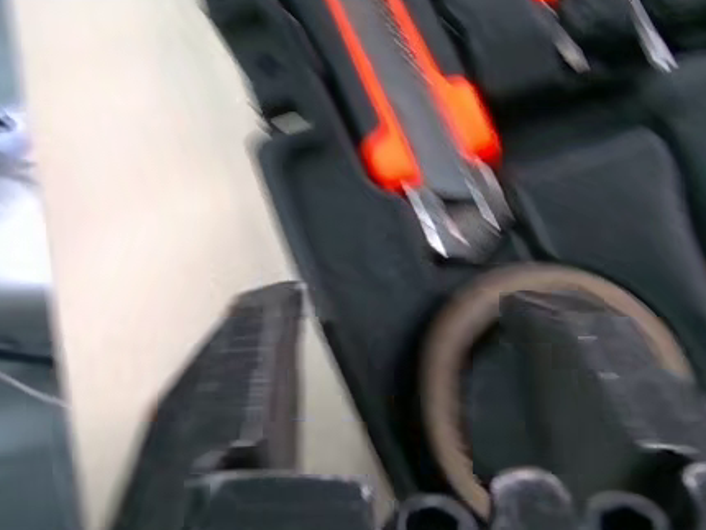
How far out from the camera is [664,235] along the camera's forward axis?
131 millimetres

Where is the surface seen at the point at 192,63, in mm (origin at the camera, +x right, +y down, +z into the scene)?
(-45, -56, 184)

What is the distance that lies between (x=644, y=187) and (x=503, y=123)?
38 mm

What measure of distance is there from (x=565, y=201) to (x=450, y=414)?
0.171ft

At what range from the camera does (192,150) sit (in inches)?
6.80

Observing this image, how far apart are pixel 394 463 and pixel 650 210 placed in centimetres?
7.4

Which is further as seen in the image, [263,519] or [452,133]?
[452,133]

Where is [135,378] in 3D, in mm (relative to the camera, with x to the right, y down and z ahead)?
(-51, 26, 151)

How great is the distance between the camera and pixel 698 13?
154 millimetres

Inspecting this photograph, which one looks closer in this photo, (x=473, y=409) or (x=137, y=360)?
(x=473, y=409)

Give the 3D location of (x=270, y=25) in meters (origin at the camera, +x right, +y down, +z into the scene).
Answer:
(-0.020, -0.057, 0.156)

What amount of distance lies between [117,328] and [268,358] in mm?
89

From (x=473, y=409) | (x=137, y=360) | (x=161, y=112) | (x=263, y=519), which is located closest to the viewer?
(x=263, y=519)

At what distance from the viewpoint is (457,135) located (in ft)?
0.477

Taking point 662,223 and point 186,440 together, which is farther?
point 662,223

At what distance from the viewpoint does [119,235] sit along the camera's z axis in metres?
0.165

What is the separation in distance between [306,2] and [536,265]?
0.088 m

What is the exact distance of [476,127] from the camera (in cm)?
14.6

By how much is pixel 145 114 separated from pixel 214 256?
4.8 centimetres

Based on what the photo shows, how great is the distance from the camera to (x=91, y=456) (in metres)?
0.145

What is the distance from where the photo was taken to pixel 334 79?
155 millimetres

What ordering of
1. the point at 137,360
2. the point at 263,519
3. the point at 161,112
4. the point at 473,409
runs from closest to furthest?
the point at 263,519 < the point at 473,409 < the point at 137,360 < the point at 161,112

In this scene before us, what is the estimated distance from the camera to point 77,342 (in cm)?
15.5
